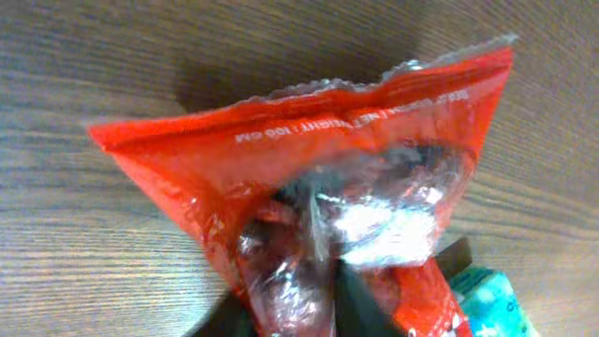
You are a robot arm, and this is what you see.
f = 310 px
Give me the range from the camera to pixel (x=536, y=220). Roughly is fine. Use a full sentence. The estimated depth of pixel (x=536, y=220) from the camera is 20 centimeters.
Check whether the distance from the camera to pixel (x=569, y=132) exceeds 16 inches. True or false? false
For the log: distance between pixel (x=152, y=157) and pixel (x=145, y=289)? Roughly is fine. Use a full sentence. The 3D distance between pixel (x=152, y=157) and pixel (x=145, y=289) comes to 6 centimeters.
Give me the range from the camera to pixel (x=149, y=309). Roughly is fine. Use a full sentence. The distance between the lens and pixel (x=149, y=309) is 11 centimeters.
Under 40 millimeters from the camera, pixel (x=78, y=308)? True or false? false
